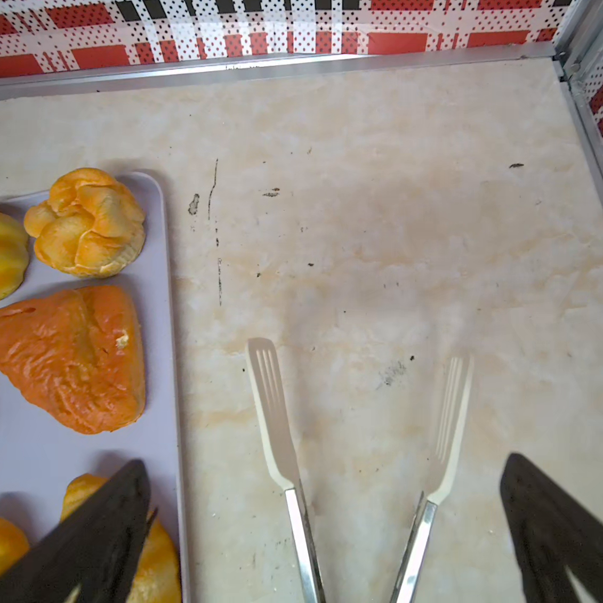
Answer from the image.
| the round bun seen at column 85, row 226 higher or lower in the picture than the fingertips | higher |
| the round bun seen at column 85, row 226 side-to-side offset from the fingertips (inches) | left 7.3 |
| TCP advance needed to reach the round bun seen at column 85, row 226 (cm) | 21.1 |
